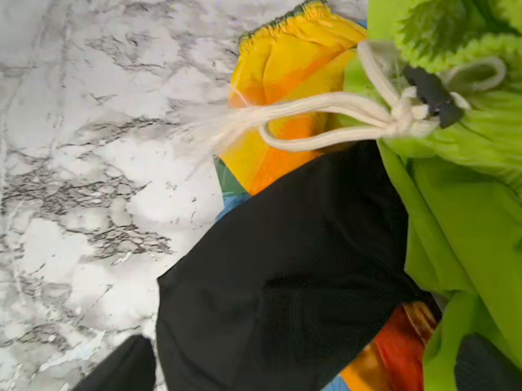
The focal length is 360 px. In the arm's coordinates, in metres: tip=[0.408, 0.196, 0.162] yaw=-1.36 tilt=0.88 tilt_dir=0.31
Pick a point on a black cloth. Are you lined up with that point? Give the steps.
Black cloth: pixel (284, 292)
Where the gripper would land if lowered vertically: (322, 344)
Offset right in the image ≈ -0.014 m
Offset up in the image ≈ 0.018 m
Image right, in the arm's axes = (cos(yaw), sin(yaw)) = (cos(-1.36), sin(-1.36)) = (0.209, -0.978)
Image up, in the arm's axes = (-sin(yaw), cos(yaw)) = (0.978, 0.209)
Move = offset right · image right + offset up · image up = -0.014 · (0.209, -0.978) + 0.018 · (0.978, 0.209) = (0.015, 0.017) m
Target = tip + move = (0.408, 0.196) + (0.015, 0.017) = (0.423, 0.213) m
Distance to move = √(0.015² + 0.017²) = 0.023 m
Lined up (within 0.02 m)? 0.023 ≥ 0.02, so no
